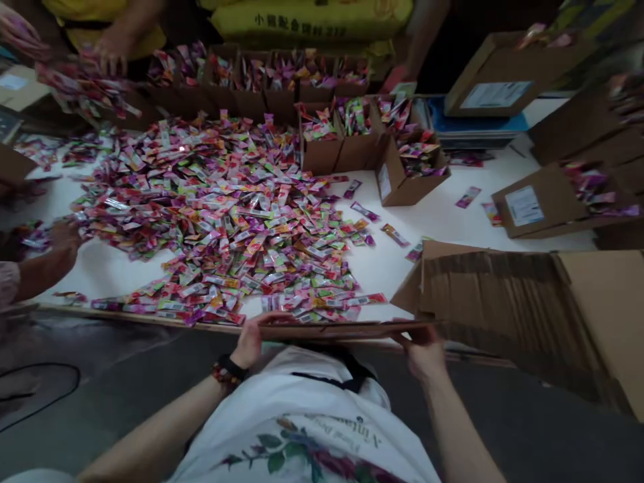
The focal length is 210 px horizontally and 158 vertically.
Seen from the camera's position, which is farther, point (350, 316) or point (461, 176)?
point (461, 176)

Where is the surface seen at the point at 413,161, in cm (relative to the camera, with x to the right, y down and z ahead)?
(24.5, -29.1, 63.3)

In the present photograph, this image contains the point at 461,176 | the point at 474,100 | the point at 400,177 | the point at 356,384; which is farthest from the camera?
the point at 461,176

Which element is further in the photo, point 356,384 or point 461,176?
point 461,176

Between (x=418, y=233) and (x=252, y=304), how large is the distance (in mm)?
588

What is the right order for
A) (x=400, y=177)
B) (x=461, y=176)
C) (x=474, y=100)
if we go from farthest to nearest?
(x=461, y=176)
(x=474, y=100)
(x=400, y=177)

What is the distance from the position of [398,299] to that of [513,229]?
0.453 metres

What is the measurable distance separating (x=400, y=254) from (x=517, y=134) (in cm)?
62.4

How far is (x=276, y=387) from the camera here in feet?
0.915

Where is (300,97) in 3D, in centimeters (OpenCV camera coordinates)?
(-7.5, -61.9, 67.9)

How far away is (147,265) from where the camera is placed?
0.617 metres

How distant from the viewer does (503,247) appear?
28.72 inches

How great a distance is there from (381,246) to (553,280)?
0.369 meters

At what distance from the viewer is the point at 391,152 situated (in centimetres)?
62.2

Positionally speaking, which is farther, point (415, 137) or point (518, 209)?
point (518, 209)

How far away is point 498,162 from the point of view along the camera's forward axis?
0.855 m

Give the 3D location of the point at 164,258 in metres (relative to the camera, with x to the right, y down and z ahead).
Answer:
(-0.525, 0.074, 0.616)

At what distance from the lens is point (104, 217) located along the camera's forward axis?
0.531 m

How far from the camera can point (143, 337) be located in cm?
67.0

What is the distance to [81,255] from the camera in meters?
0.597

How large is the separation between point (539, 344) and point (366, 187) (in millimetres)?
612

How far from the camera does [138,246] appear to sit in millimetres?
600

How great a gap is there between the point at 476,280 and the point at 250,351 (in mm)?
459
